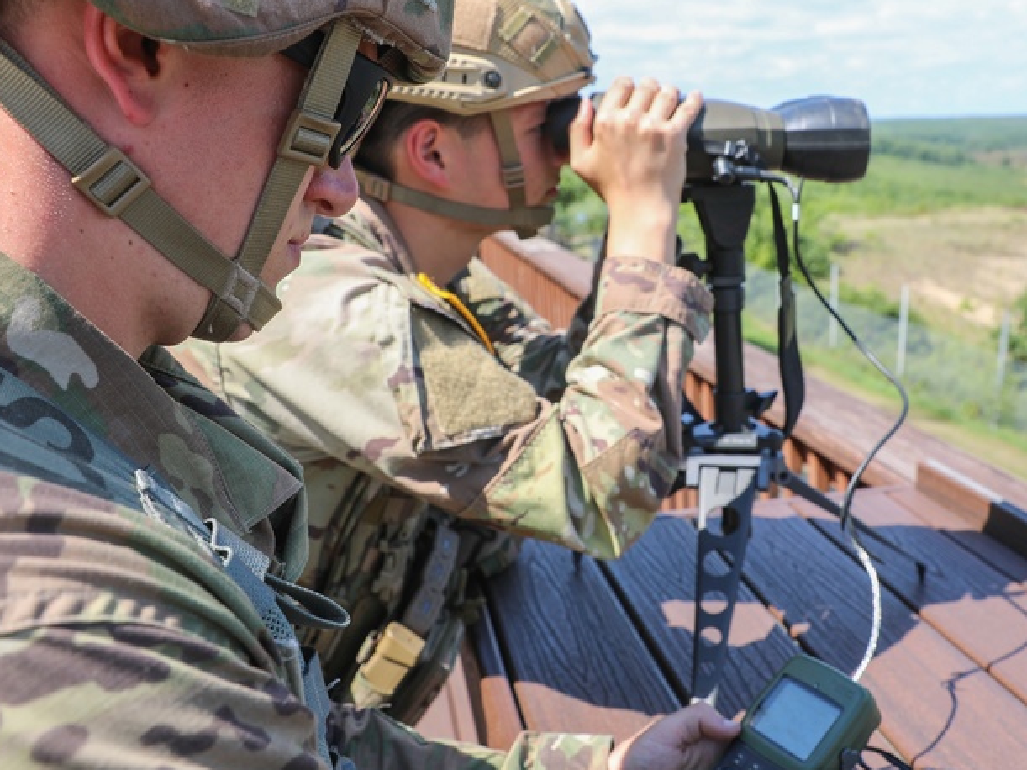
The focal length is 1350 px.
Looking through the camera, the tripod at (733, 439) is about 136 cm away.
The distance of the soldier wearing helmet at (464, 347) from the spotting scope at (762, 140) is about 40 cm.
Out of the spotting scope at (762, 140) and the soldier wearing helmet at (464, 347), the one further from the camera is the spotting scope.
